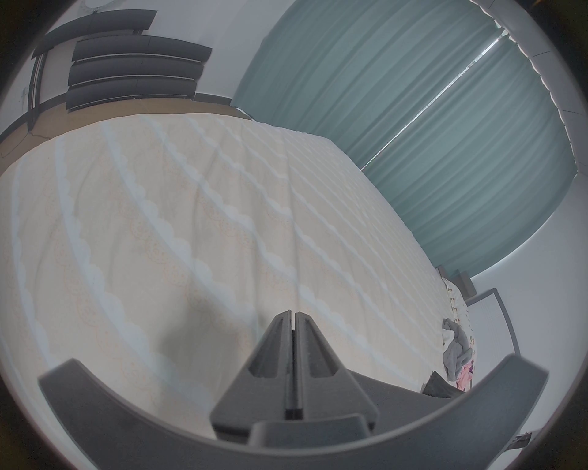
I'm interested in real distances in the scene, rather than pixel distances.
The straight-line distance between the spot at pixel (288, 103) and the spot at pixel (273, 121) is 25.0 centimeters.
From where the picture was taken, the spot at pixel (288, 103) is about 129.1 centimeters away.
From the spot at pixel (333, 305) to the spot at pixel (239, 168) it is 25.3 centimeters.
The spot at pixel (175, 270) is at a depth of 11.6 centimeters.
